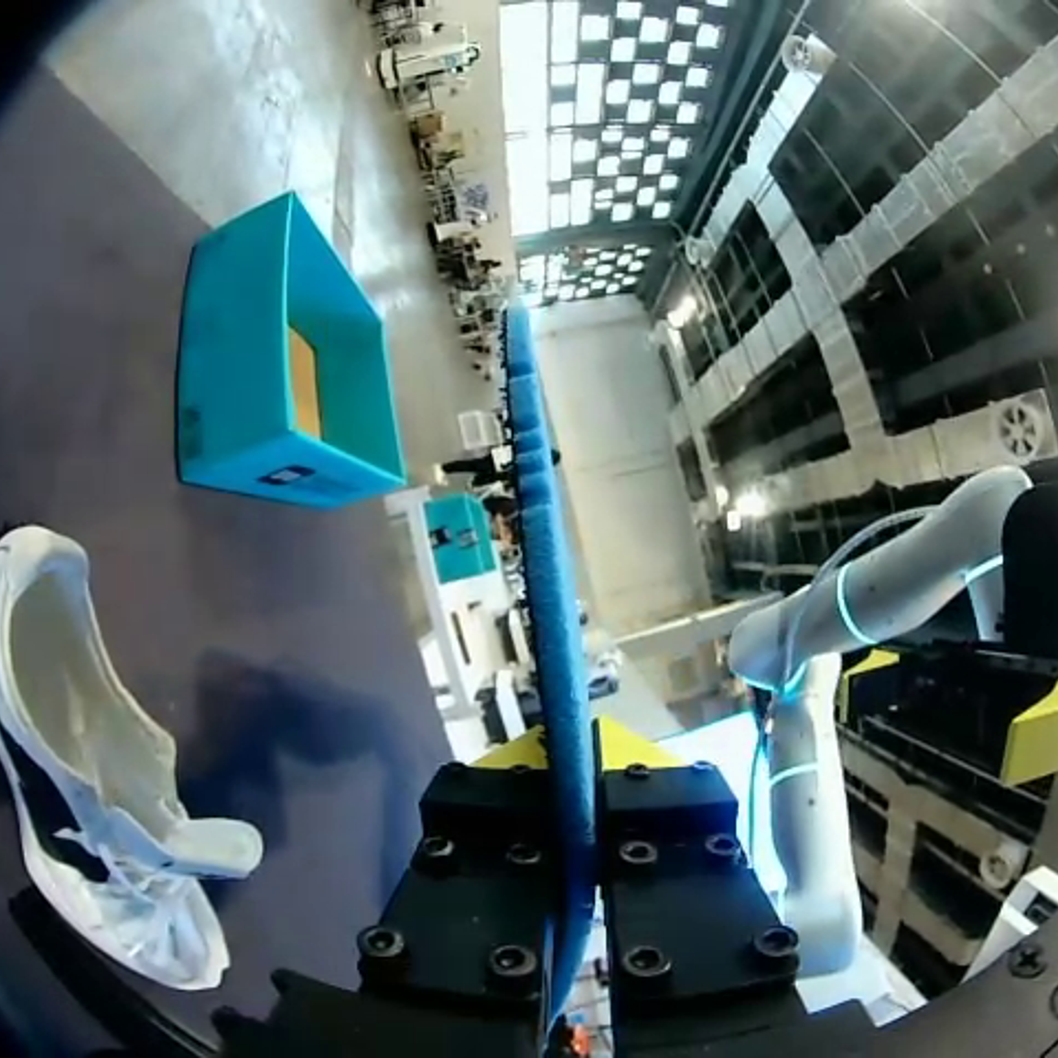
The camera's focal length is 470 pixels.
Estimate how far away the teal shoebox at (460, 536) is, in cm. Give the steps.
Actual size: about 27.5 cm
Edges: (453, 497), (469, 577)
Size in the image = sqrt((469 - 453)^2 + (577 - 497)^2) = 82 px
Depth = focal length * actual size / size in the image = 470 * 27.5 / 82 = 157.6 cm
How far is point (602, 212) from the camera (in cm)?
814.1
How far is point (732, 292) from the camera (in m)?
7.75
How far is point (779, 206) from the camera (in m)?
5.68
